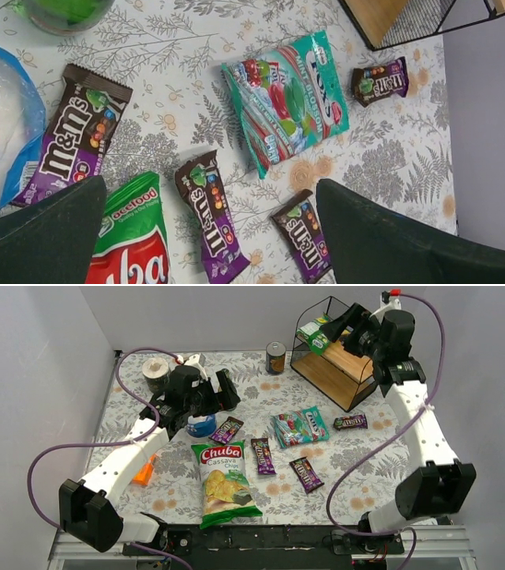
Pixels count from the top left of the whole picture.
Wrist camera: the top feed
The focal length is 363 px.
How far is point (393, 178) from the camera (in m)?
0.561
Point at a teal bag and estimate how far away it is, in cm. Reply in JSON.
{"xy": [286, 98], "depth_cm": 41.7}
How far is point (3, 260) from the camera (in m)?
0.078
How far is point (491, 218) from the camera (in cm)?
66.2
